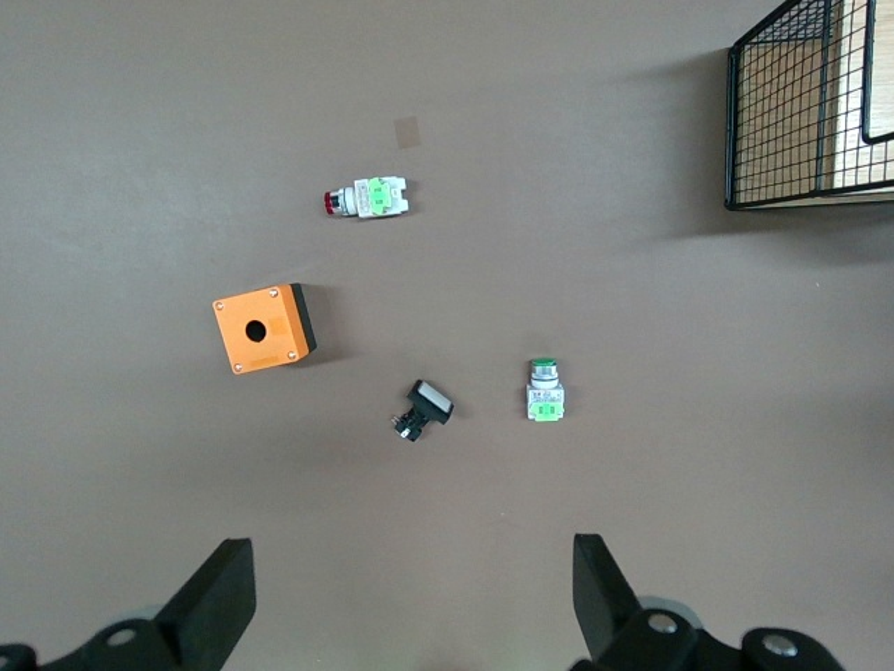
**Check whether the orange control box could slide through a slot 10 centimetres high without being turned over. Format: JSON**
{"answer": true}

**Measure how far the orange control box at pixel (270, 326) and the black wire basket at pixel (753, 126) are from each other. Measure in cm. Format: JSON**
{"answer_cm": 50.4}

